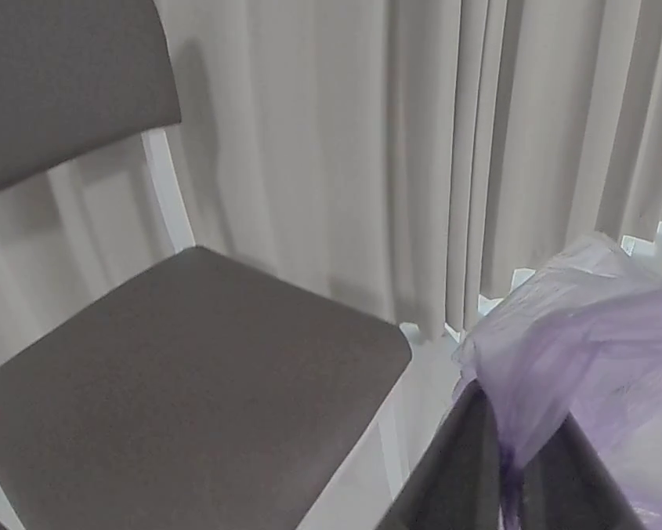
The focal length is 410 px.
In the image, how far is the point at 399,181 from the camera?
798 millimetres

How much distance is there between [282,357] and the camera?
0.425 m

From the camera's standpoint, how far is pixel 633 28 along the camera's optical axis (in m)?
0.616

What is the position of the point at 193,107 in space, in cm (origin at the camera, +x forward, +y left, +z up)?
(64.8, 23.4, 23.6)

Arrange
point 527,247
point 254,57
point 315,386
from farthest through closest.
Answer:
point 527,247 > point 254,57 > point 315,386

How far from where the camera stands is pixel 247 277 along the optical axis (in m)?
0.537

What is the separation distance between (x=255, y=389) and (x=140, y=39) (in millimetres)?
411

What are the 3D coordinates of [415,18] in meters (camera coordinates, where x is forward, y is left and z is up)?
(0.586, -0.116, 0.402)

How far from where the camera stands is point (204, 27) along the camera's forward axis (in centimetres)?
55.4

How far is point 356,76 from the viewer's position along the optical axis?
610 mm

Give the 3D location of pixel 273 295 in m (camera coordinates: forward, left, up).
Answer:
(0.504, 0.067, -0.035)

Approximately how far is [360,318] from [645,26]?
96.6 cm

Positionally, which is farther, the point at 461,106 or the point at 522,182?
the point at 522,182

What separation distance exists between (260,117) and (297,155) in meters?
0.119

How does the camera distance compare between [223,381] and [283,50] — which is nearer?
[223,381]

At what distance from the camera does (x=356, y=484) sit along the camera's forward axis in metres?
0.749

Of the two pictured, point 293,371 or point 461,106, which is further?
point 461,106

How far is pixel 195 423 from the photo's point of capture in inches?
14.75

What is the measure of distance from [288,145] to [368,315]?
35.3 centimetres

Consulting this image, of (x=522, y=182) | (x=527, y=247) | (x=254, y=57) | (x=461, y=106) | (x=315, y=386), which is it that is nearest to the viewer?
(x=315, y=386)

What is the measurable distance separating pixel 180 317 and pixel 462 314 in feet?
2.134

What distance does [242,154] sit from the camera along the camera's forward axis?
2.094ft

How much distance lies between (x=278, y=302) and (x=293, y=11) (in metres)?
0.417
